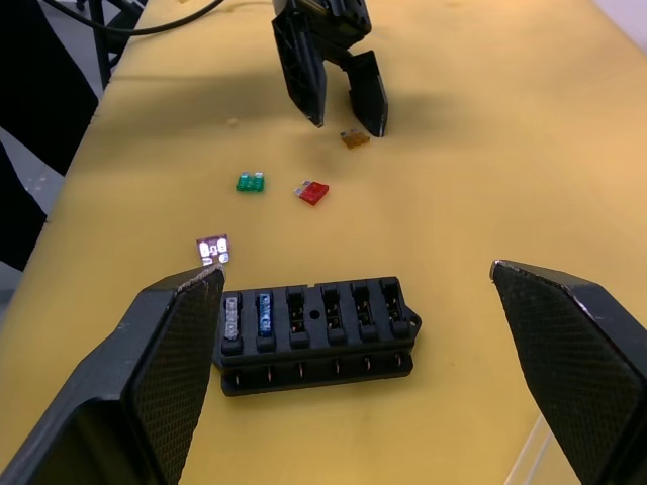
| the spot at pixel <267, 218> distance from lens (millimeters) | 257 |
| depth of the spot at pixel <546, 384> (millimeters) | 80 |
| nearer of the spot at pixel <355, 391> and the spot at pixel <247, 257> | spot at pixel <355, 391> |
